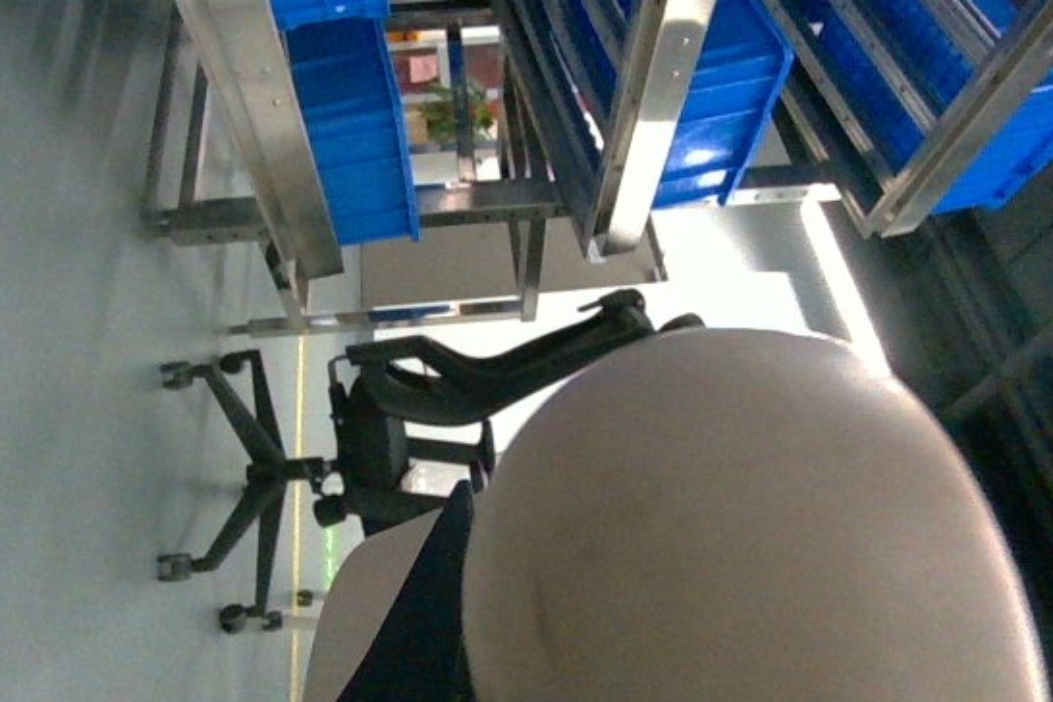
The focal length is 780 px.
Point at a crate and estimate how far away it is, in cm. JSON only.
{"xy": [361, 168], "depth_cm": 133.0}
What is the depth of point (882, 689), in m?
0.062
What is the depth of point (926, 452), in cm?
7.0
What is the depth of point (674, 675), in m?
0.064
